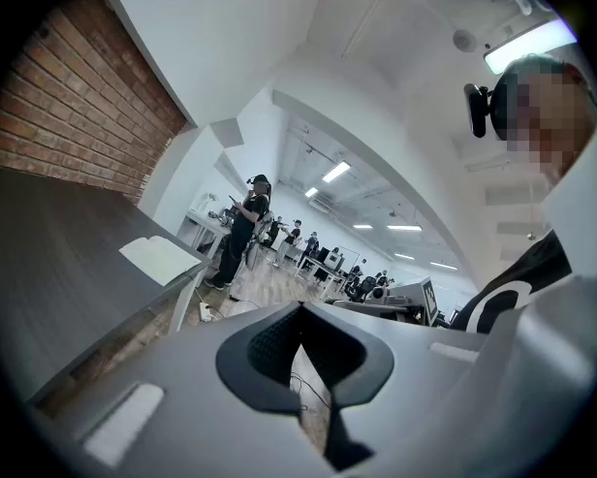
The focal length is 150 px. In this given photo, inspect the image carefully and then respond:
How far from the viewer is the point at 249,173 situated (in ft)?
7.608

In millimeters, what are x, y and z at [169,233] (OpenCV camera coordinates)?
(-675, -25, 620)

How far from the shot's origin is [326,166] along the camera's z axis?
3.429 metres

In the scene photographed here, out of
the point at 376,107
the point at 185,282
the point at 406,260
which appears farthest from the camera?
the point at 406,260

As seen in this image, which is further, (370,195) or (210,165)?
(370,195)

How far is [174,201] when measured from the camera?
92.2 cm

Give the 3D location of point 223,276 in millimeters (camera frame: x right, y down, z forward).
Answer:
(-954, 487, 1724)

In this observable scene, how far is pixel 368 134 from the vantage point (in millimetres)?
1101

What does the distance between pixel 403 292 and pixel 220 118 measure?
1318mm

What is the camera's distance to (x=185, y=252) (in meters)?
0.568

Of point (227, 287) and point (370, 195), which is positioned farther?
point (370, 195)

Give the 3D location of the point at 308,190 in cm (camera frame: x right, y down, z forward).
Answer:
(32.4, -154.9, 450.7)

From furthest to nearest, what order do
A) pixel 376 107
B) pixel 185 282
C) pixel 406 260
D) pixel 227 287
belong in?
pixel 406 260 > pixel 227 287 > pixel 376 107 > pixel 185 282

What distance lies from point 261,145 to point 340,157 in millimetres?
1737

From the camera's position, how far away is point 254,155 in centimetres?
202.6

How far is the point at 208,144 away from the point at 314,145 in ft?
8.523

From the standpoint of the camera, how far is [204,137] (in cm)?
82.1

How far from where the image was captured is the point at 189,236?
1.771 meters

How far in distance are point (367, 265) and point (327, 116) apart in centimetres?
477.9

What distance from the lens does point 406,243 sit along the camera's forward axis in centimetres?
410.3

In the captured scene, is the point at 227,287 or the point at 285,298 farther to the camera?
the point at 285,298

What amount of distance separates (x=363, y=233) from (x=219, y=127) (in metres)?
4.778

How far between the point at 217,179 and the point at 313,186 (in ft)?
11.549
